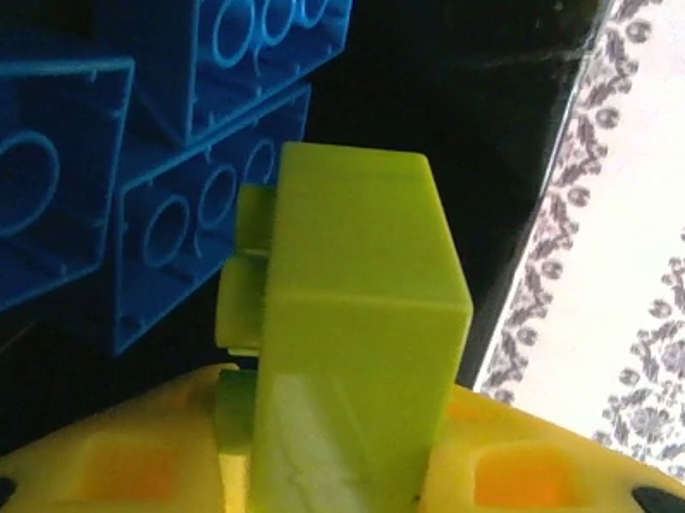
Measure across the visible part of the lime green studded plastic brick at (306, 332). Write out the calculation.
Real span ~ 2.6 cm
Opposite edges: (218, 324), (461, 346)
Apparent span = sqrt((461 - 218)**2 + (346 - 324)**2) = 244 px
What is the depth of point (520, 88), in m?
0.148
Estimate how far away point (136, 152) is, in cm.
10.5
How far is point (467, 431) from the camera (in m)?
0.074
